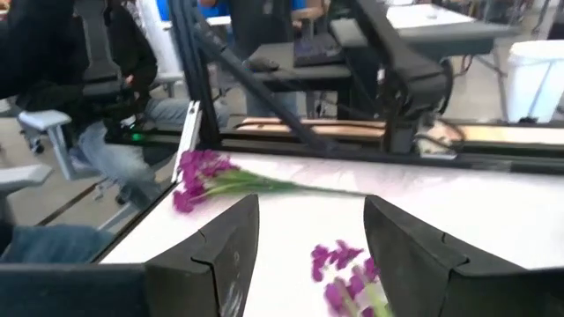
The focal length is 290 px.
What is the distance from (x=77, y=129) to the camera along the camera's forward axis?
1.182 m

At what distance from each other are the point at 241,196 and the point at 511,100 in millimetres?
2602

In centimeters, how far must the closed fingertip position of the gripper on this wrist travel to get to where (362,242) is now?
26.4

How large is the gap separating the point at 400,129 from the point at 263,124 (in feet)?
0.958

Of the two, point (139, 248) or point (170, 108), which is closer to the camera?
point (139, 248)

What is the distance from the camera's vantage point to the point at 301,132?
51.3 centimetres

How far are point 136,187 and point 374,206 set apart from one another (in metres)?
1.139

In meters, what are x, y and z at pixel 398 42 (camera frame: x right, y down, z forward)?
(0.181, -0.189, 0.456)

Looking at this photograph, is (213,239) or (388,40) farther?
(388,40)

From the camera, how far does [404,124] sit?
0.464 meters

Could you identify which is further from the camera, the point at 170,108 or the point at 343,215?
the point at 170,108

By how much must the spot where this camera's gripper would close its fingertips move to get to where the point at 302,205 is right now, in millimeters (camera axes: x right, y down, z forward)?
(14, 48, 308)

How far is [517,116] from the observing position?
7.444 feet

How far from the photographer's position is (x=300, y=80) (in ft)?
2.673

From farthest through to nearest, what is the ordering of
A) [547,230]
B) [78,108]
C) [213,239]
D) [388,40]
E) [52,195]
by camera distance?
[52,195] → [78,108] → [388,40] → [547,230] → [213,239]

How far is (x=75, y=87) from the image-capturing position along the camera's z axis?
109.7cm

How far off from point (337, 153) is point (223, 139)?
0.794 ft

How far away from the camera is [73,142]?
122.1 centimetres

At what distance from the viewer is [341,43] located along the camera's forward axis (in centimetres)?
79.4

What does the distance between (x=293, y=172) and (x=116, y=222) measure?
4.523 feet

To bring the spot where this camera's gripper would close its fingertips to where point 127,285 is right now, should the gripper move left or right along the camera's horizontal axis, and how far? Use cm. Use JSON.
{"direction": "left", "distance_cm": 3.0}

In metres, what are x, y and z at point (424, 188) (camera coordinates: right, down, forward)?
(0.207, 0.043, 0.426)

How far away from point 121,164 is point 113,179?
81mm

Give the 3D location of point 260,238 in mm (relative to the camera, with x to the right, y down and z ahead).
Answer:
(-33, 100, 367)

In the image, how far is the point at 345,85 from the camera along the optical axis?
827 mm

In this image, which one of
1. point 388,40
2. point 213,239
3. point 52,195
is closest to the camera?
point 213,239

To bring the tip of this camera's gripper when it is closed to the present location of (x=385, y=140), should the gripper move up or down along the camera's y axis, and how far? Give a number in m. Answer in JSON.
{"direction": "up", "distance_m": 0.053}
